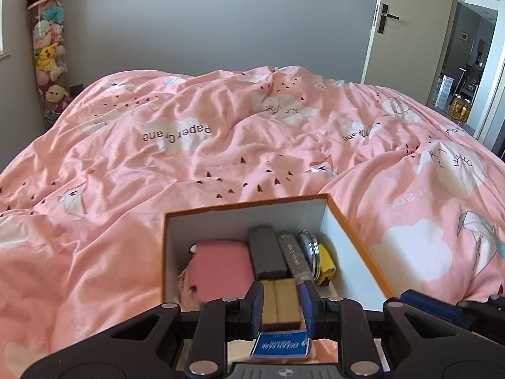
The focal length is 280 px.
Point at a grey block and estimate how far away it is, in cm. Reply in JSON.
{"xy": [267, 250], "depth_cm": 32.5}
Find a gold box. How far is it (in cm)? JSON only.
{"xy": [279, 302], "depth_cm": 29.2}
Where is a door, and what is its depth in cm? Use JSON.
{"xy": [390, 28], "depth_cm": 161.4}
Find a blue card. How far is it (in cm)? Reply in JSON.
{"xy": [281, 344], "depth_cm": 25.8}
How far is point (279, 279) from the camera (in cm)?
31.6
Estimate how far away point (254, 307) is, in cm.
10.6
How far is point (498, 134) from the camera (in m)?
1.48
